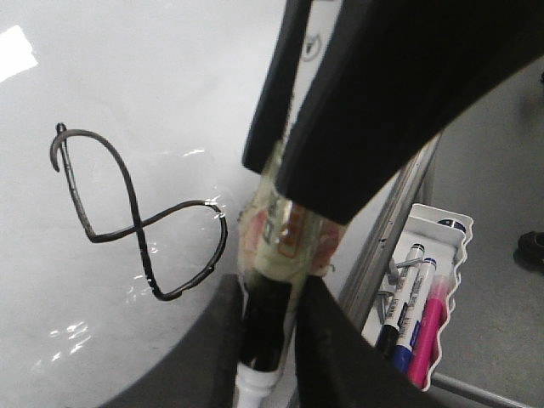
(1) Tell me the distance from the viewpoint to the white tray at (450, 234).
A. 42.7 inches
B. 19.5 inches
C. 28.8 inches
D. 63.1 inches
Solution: B.
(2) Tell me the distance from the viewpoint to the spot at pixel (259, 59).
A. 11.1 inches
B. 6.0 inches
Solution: A.
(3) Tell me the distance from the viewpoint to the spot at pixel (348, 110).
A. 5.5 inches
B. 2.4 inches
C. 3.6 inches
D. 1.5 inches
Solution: C.
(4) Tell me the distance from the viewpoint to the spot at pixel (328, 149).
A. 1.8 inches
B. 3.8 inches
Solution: B.
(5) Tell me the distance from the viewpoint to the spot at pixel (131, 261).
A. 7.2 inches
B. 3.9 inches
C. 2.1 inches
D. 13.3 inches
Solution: A.
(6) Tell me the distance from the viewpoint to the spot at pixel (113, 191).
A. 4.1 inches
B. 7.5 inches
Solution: B.
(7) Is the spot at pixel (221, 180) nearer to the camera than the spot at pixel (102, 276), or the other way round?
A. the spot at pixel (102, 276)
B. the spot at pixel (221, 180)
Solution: A.
